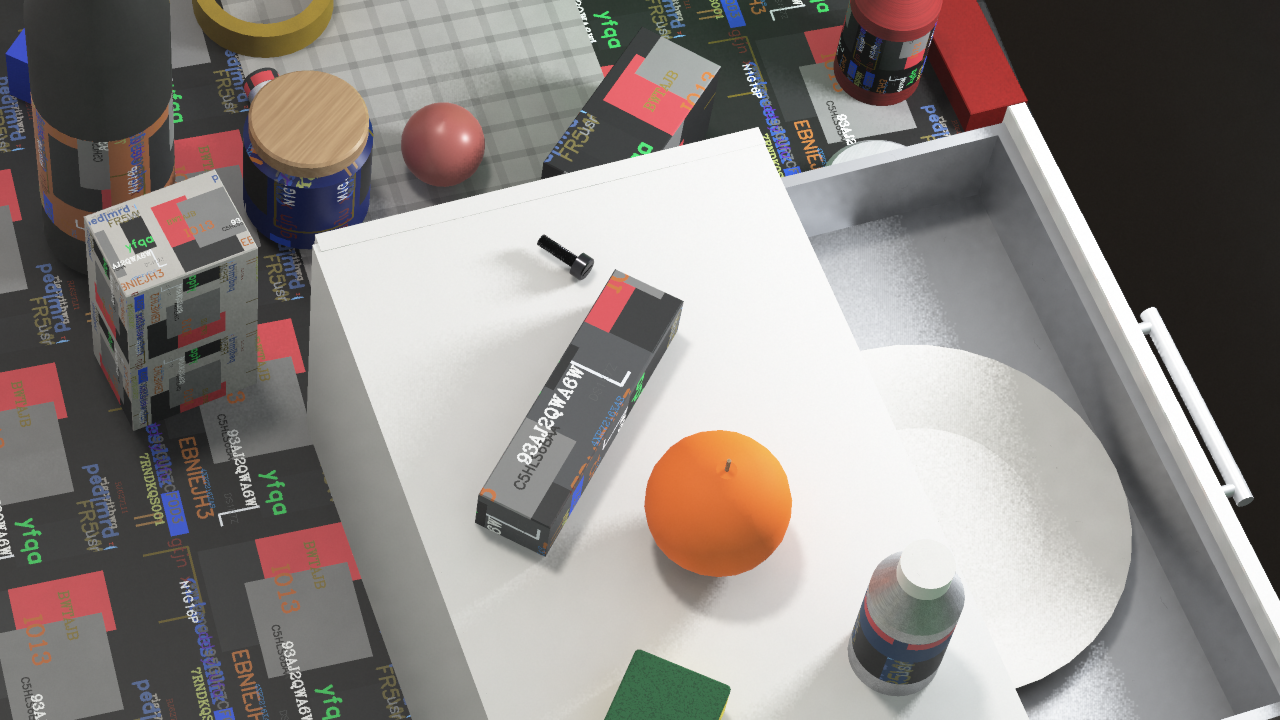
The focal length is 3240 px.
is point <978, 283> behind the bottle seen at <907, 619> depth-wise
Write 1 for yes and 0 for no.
1
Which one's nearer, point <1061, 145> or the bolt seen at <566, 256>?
bolt seen at <566, 256>
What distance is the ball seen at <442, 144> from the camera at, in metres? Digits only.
2.15
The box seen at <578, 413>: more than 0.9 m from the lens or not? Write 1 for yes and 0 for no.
1
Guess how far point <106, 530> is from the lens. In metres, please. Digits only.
2.04
